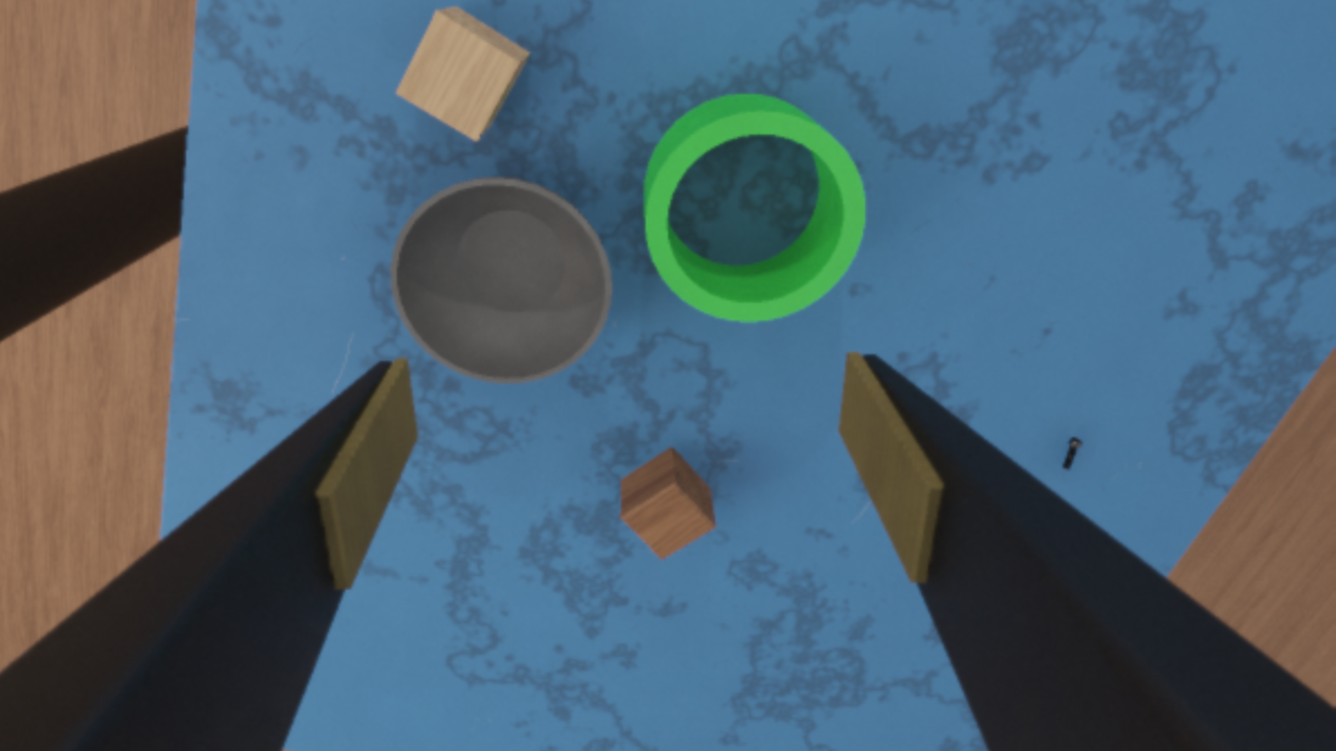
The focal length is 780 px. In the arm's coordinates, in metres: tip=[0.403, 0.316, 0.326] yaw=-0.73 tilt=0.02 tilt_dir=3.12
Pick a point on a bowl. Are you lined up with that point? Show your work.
Bowl: pixel (501, 281)
Going straight down, the gripper lands at: (630, 136)
Offset right in the image ≈ -0.066 m
Offset up in the image ≈ -0.071 m
Image right, in the arm's axes = (cos(yaw), sin(yaw)) = (cos(-0.73), sin(-0.73)) = (0.745, -0.667)
Image up, in the arm's axes = (-sin(yaw), cos(yaw)) = (0.667, 0.745)
Move = offset right * image right + offset up * image up = -0.066 * (0.745, -0.667) + (-0.071) * (0.667, 0.745) = (-0.097, -0.009) m
New position = tip + move = (0.403, 0.316) + (-0.097, -0.009) = (0.306, 0.307) m
Length of the move = sqrt((-0.097)^2 + (-0.009)^2) = 0.097 m
Lined up (within 0.02 m)? 0.097 >= 0.02, so no
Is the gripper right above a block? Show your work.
Block: pixel (462, 72)
Going straight down, the gripper lands at: (630, 136)
Offset right in the image ≈ -0.069 m
Offset up in the image ≈ 0.035 m
Image right, in the arm's axes = (cos(yaw), sin(yaw)) = (cos(-0.73), sin(-0.73)) = (0.745, -0.667)
Image up, in the arm's axes = (-sin(yaw), cos(yaw)) = (0.667, 0.745)
Move = offset right * image right + offset up * image up = -0.069 * (0.745, -0.667) + 0.035 * (0.667, 0.745) = (-0.028, 0.072) m
New position = tip + move = (0.403, 0.316) + (-0.028, 0.072) = (0.375, 0.388) m
Length of the move = sqrt((-0.028)^2 + 0.072^2) = 0.077 m
Lined up (within 0.02 m)? 0.077 >= 0.02, so no
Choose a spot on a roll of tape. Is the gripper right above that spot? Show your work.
Roll of tape: pixel (783, 270)
Going straight down, the gripper lands at: (630, 136)
Offset right in the image ≈ 0.073 m
Offset up in the image ≈ -0.061 m
Image right, in the arm's axes = (cos(yaw), sin(yaw)) = (cos(-0.73), sin(-0.73)) = (0.745, -0.667)
Image up, in the arm's axes = (-sin(yaw), cos(yaw)) = (0.667, 0.745)
Move = offset right * image right + offset up * image up = 0.073 * (0.745, -0.667) + (-0.061) * (0.667, 0.745) = (0.014, -0.094) m
New position = tip + move = (0.403, 0.316) + (0.014, -0.094) = (0.417, 0.222) m
Length of the move = sqrt(0.014^2 + (-0.094)^2) = 0.095 m
Lined up (within 0.02 m)? 0.095 >= 0.02, so no
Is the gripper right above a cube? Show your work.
Cube: pixel (666, 503)
Going straight down, the gripper lands at: (630, 136)
Offset right in the image ≈ 0.017 m
Offset up in the image ≈ -0.184 m
Image right, in the arm's axes = (cos(yaw), sin(yaw)) = (cos(-0.73), sin(-0.73)) = (0.745, -0.667)
Image up, in the arm's axes = (-sin(yaw), cos(yaw)) = (0.667, 0.745)
Move = offset right * image right + offset up * image up = 0.017 * (0.745, -0.667) + (-0.184) * (0.667, 0.745) = (-0.110, -0.148) m
New position = tip + move = (0.403, 0.316) + (-0.110, -0.148) = (0.293, 0.168) m
Length of the move = sqrt((-0.110)^2 + (-0.148)^2) = 0.184 m
Lined up (within 0.02 m)? 0.184 >= 0.02, so no
